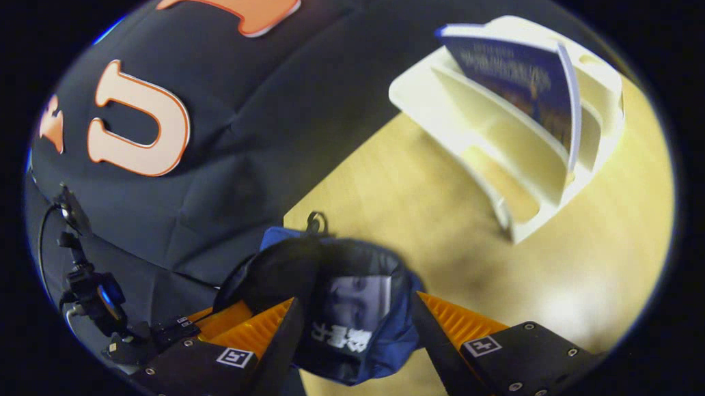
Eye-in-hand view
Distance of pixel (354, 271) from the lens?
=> Approx. 13.7 in.
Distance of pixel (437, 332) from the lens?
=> Approx. 3.4 in.
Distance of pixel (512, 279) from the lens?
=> Approx. 9.1 in.
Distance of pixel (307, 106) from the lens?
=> Approx. 15.6 in.
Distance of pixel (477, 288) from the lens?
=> Approx. 10.2 in.
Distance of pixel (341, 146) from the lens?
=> Approx. 21.1 in.
